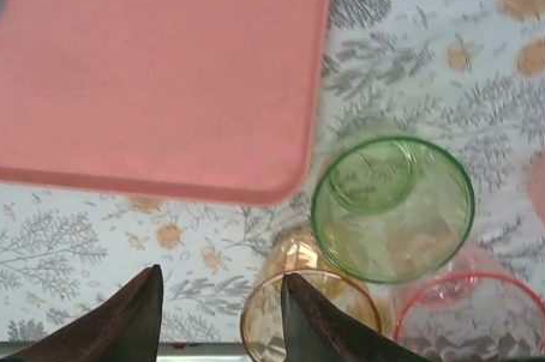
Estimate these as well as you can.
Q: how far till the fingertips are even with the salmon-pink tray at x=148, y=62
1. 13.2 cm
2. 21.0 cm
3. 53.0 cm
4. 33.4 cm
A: 2.
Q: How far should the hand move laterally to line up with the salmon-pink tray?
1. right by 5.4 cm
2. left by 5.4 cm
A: 2.
